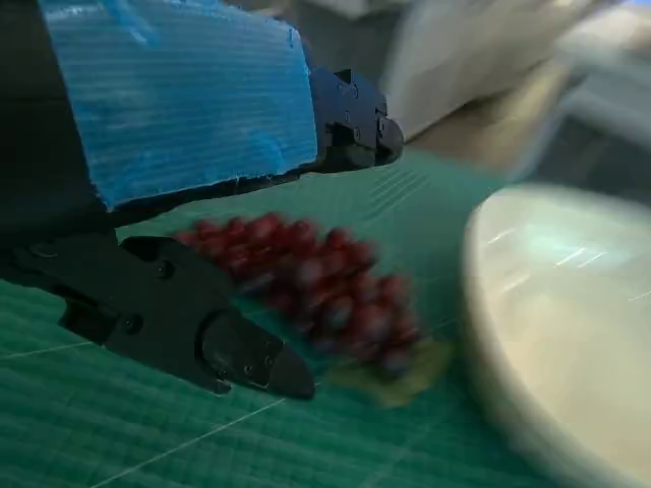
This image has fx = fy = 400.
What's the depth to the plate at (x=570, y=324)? 29.3 centimeters
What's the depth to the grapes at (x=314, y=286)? 21.7 centimeters
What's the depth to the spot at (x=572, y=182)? 140.7 centimeters
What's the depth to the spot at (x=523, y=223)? 31.2 centimeters
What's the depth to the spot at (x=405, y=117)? 173.4 centimeters
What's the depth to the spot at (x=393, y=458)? 19.9 centimeters
